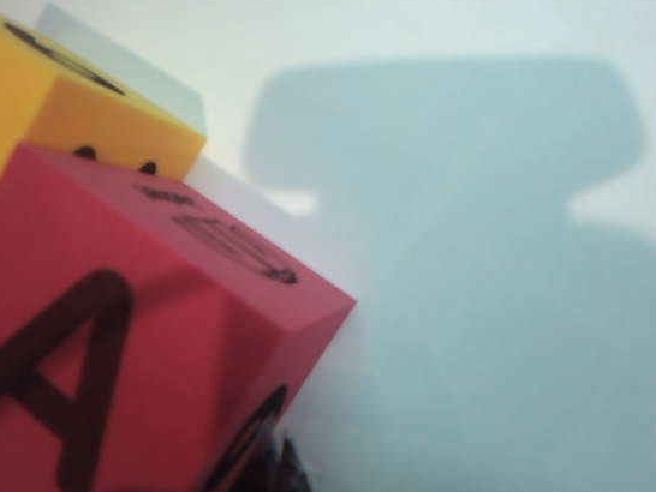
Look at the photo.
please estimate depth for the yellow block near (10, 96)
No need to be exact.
Estimated at 8 cm.
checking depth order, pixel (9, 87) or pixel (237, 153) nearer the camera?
I'd say pixel (9, 87).
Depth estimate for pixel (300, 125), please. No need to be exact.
Approximately 12 cm.
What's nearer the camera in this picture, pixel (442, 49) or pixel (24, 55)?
The closer one is pixel (24, 55).
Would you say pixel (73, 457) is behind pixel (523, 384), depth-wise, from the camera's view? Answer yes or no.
no
